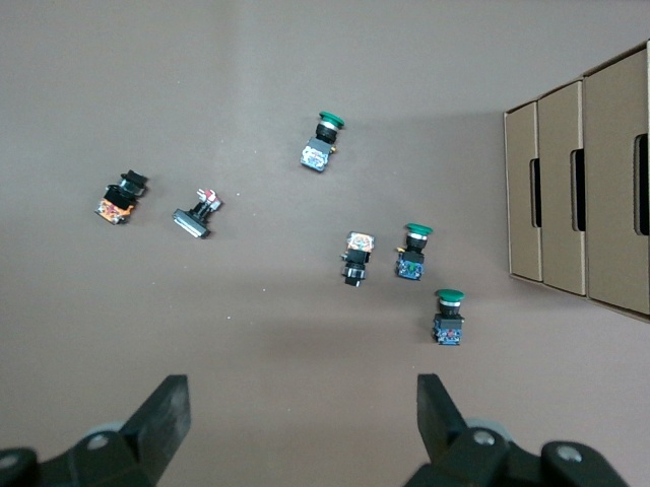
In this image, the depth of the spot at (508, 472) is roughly ten centimetres.
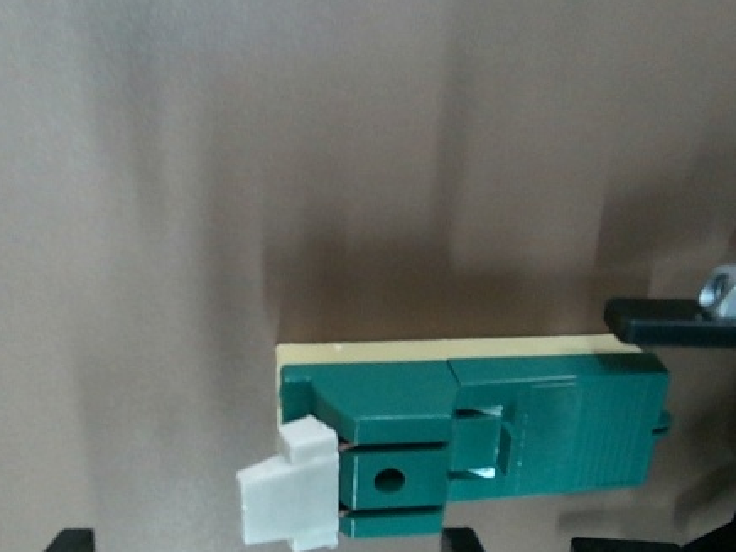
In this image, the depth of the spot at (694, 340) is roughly nineteen centimetres.
